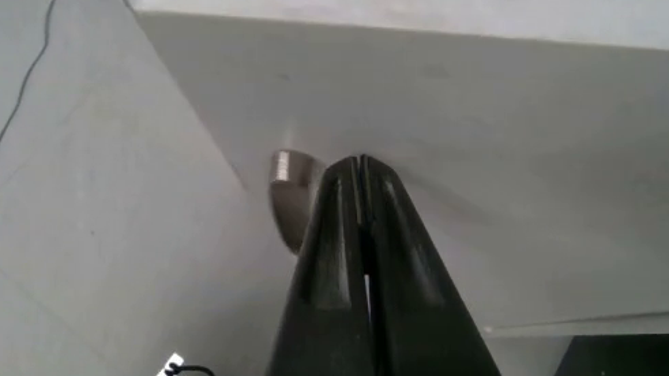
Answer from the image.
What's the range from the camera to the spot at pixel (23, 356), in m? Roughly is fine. 0.96 metres.
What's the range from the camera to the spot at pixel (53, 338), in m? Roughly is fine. 0.97 metres.
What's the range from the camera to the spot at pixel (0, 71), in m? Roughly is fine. 1.28 metres.
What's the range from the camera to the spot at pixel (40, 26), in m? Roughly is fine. 1.33 metres.
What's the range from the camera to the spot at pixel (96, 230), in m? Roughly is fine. 1.05 metres.
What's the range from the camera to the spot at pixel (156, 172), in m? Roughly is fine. 1.10 metres.
